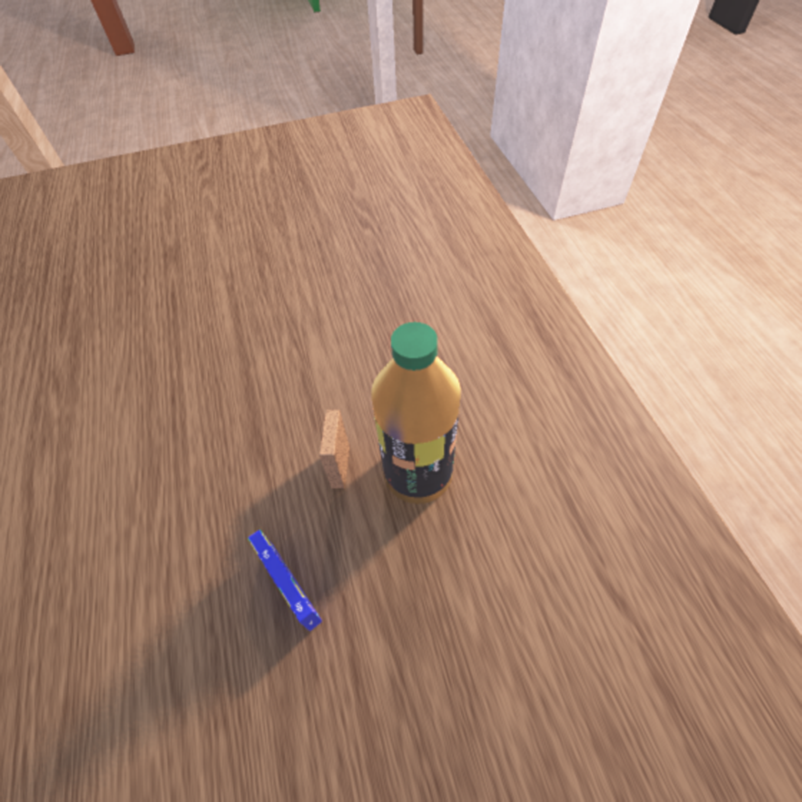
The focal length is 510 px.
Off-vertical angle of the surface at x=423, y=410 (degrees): 27
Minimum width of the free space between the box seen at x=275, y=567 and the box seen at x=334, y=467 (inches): 2.8
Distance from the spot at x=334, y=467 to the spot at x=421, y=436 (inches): 4.4
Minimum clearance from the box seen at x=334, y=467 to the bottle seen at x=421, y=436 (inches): 1.4
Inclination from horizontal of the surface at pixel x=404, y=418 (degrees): 63
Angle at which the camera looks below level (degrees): 57
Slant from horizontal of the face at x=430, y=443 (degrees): 90
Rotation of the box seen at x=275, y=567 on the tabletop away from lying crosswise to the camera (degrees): 52
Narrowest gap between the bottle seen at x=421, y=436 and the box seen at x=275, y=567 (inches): 4.4
